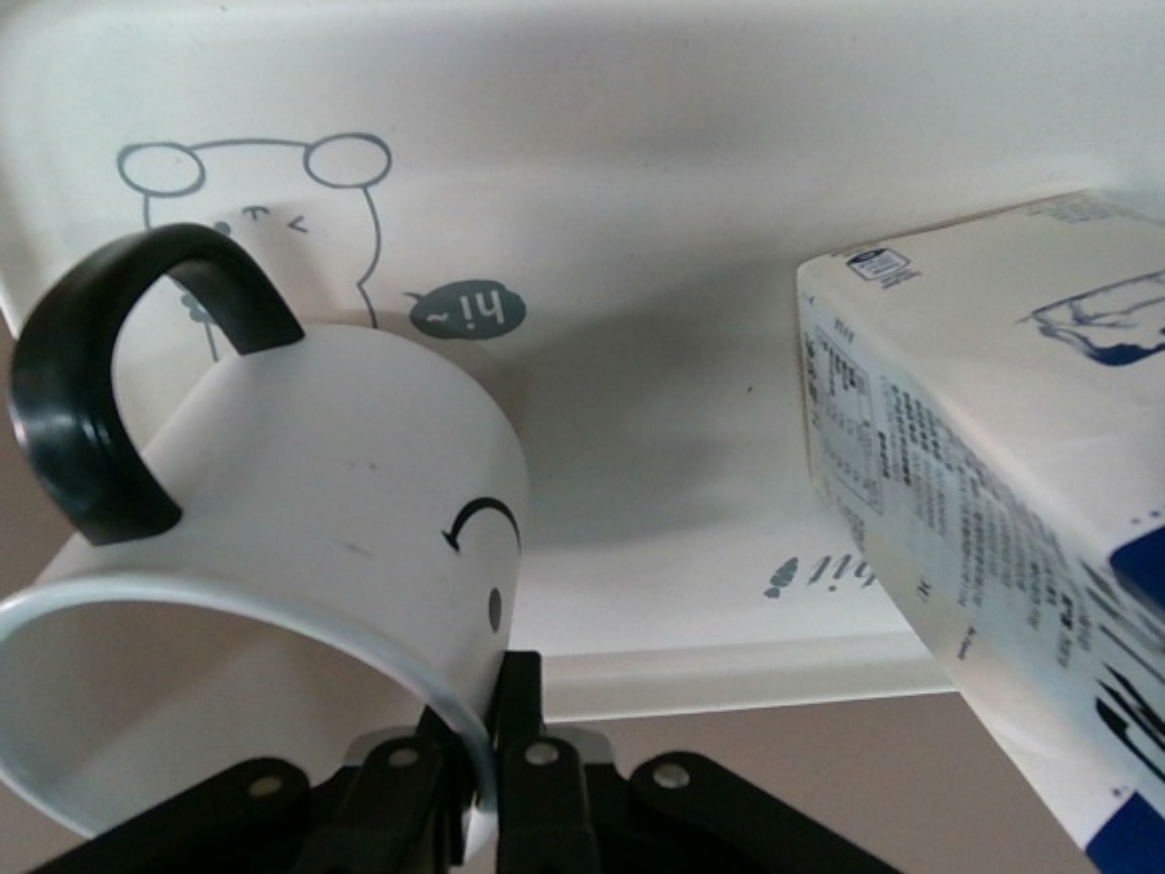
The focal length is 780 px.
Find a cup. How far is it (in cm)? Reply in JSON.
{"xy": [283, 578], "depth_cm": 11.5}
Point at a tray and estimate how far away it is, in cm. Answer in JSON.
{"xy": [560, 163], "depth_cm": 17.5}
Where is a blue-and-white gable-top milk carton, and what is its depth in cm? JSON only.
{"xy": [991, 353], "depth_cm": 13.5}
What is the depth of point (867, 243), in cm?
18.7
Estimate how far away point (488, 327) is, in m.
0.194
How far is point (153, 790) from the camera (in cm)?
16.1
